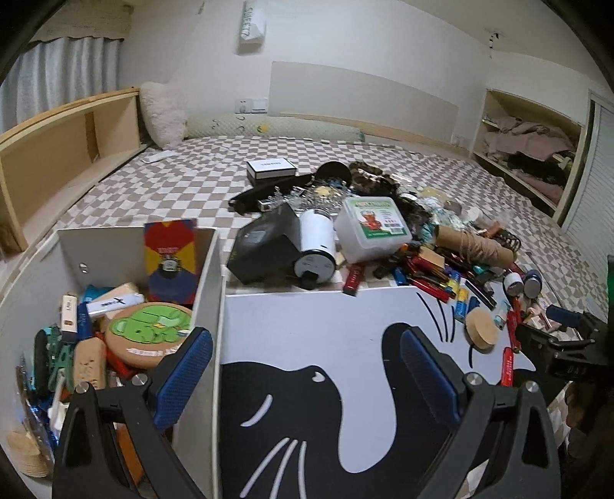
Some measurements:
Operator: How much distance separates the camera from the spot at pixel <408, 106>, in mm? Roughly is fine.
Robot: 1051 mm
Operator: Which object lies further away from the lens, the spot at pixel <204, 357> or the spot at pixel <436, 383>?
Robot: the spot at pixel <204, 357>
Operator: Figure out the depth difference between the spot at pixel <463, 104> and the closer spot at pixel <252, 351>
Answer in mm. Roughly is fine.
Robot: 751 mm
